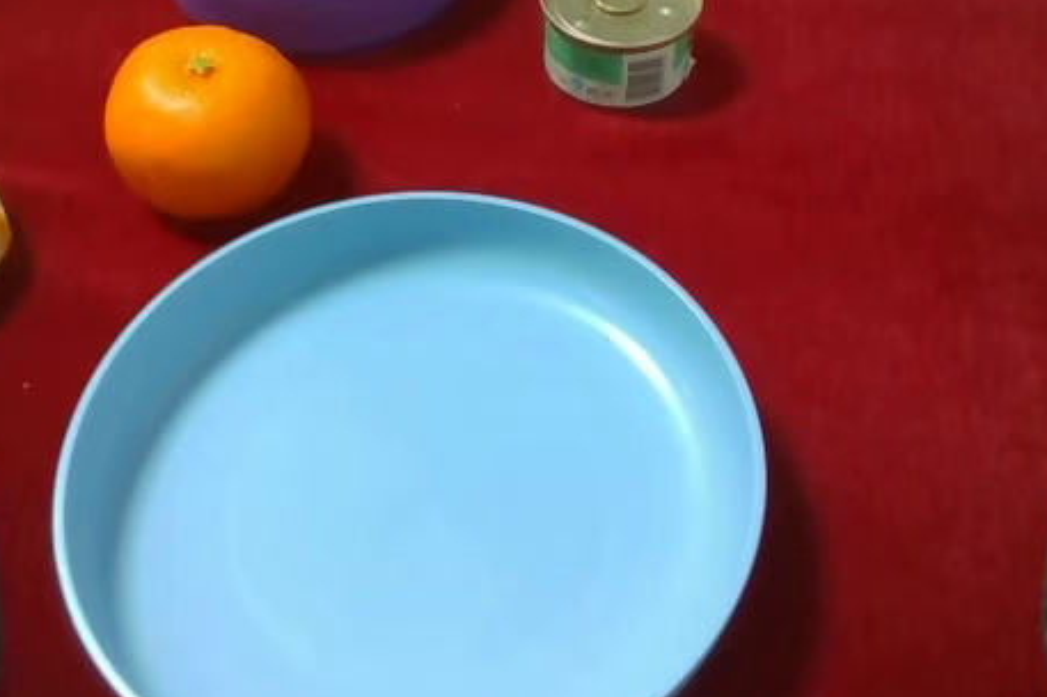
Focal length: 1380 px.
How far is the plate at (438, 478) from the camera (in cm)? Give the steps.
Actual size ~ 19.3 cm
Edge pixels: (60, 459), (766, 459)
Size in the image = 766 - 60 = 706 px
Depth = focal length * actual size / size in the image = 1380 * 19.3 / 706 = 37.7 cm
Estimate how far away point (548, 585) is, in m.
0.383
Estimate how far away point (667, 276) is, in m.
0.436
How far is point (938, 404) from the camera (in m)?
0.427
